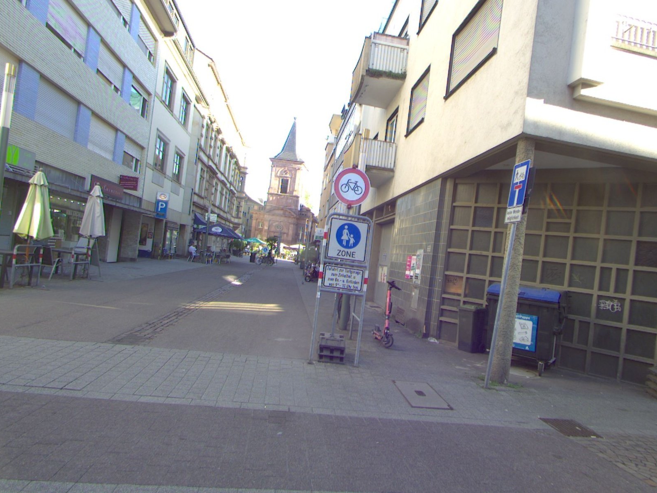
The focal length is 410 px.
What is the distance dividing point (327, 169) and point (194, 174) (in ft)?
53.3

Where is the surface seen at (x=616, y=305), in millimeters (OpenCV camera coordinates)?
(5204, 1027, 6986)

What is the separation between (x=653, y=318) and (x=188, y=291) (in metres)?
12.0

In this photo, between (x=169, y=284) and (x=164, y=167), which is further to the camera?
(x=164, y=167)

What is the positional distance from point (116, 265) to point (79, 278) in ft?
26.2

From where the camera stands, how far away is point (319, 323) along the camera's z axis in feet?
32.2

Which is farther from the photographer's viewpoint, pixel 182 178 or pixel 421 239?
pixel 182 178

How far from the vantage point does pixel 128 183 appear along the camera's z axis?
19.3m

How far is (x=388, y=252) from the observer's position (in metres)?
15.2

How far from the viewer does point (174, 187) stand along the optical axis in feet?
94.6

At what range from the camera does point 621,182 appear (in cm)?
708

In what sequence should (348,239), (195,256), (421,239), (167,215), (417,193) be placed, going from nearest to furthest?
(348,239) < (421,239) < (417,193) < (167,215) < (195,256)

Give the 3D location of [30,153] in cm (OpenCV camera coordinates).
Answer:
(-900, -271, 1298)

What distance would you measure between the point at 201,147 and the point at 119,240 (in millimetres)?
14772

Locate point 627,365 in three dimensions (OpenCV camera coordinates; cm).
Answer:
(528, 202, 679)

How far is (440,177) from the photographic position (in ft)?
30.3

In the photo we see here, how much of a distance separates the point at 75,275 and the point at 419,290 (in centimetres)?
976

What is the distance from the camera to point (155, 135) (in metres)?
23.8

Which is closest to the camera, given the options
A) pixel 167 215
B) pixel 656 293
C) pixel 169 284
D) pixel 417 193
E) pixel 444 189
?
pixel 656 293

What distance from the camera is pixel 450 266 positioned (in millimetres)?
9020

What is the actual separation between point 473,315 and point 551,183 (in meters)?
2.97

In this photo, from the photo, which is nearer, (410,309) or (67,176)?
(410,309)

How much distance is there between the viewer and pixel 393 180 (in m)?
13.6
